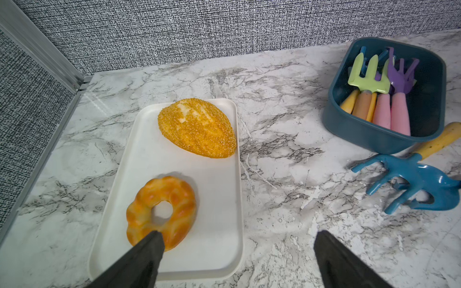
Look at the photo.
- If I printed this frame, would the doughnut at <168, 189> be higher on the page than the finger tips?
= Yes.
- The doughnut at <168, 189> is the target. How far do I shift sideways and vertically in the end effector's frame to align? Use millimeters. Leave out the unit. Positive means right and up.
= (-103, -80)
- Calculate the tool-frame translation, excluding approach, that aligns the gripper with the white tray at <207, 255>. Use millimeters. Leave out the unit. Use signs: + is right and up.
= (-40, -141)
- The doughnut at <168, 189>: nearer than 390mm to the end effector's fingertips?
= Yes.
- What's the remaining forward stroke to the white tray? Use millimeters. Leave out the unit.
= 74
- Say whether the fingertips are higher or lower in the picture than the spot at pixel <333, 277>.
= Higher.
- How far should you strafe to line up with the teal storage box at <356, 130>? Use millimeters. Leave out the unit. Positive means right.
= 198
